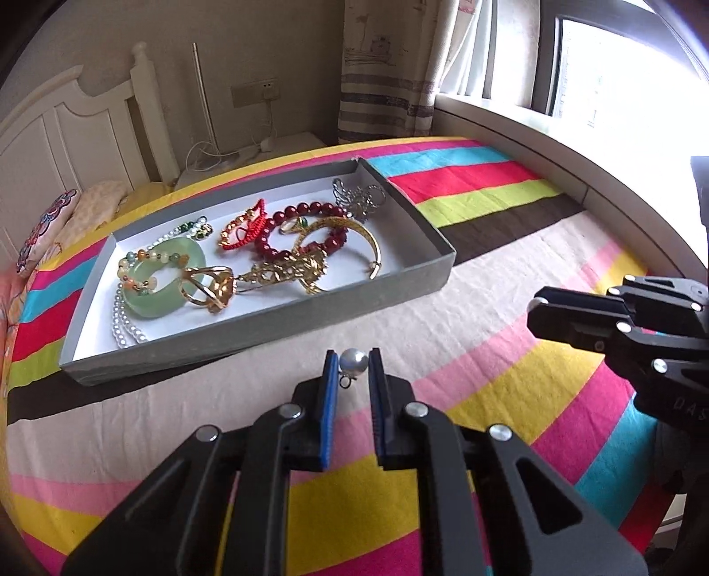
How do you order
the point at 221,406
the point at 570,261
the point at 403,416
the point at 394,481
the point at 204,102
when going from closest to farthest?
the point at 403,416, the point at 394,481, the point at 221,406, the point at 570,261, the point at 204,102

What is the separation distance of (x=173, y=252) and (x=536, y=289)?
0.984ft

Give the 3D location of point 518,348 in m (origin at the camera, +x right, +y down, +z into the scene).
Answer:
(0.103, 0.036, 0.146)

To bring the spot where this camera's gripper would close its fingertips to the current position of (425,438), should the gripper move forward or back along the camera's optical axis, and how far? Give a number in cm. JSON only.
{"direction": "back", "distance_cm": 6.3}

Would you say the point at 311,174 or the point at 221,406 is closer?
the point at 221,406

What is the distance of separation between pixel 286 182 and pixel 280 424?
241 millimetres

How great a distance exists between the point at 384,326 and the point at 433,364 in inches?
1.47

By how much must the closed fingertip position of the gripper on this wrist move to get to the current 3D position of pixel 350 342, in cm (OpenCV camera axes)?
(-0.1, -0.6, 2.5)

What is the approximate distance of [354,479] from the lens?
0.105m

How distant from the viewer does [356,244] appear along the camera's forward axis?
0.691ft

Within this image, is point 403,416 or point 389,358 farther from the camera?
point 389,358

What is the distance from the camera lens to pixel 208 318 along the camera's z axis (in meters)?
0.166

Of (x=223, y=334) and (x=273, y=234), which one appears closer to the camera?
(x=223, y=334)

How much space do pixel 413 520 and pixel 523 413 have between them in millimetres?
82

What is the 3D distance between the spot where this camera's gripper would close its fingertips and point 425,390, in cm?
4.2

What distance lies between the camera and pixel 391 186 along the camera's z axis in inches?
8.54

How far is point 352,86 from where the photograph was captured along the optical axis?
61.4cm

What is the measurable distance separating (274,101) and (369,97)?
0.406 meters

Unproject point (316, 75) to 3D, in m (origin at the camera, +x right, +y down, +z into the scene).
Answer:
(-0.135, -0.795, 0.767)

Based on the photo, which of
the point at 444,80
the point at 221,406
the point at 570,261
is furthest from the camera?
the point at 444,80

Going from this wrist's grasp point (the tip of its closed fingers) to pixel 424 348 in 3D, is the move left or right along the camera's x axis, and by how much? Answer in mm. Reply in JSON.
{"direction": "right", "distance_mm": 41}

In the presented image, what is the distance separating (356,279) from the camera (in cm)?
18.6

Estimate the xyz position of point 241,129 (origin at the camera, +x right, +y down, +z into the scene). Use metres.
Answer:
(-0.409, -0.594, 0.814)

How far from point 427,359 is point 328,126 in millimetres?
1056

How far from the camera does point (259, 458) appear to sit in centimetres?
5.6

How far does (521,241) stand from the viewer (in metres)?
0.217

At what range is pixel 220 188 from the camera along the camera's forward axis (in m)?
0.307
